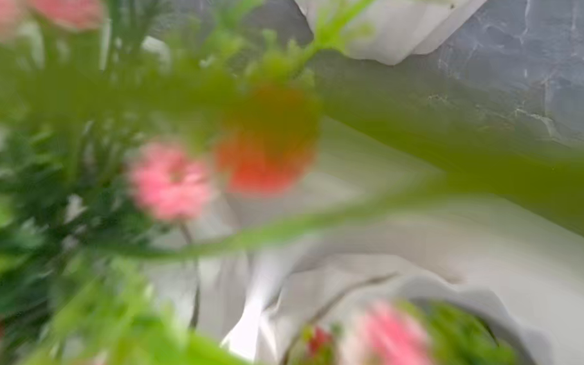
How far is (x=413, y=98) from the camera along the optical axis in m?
0.207

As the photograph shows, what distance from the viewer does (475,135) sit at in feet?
0.680

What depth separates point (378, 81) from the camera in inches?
8.13

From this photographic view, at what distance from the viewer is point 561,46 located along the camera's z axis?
0.217 m

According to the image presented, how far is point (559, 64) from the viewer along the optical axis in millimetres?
216

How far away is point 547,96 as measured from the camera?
21.3 centimetres

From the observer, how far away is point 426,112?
20.7 centimetres

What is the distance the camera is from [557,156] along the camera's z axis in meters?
0.209
